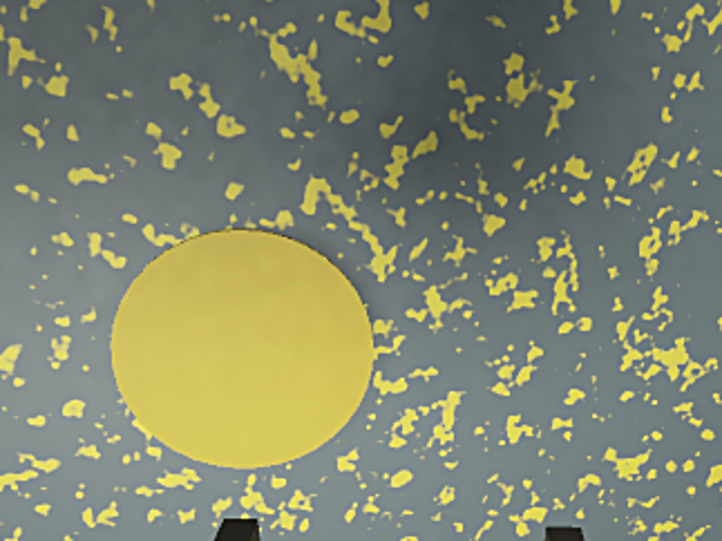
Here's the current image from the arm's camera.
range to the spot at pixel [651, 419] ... 0.325 metres
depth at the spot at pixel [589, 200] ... 0.294 metres
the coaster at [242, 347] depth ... 0.288 metres
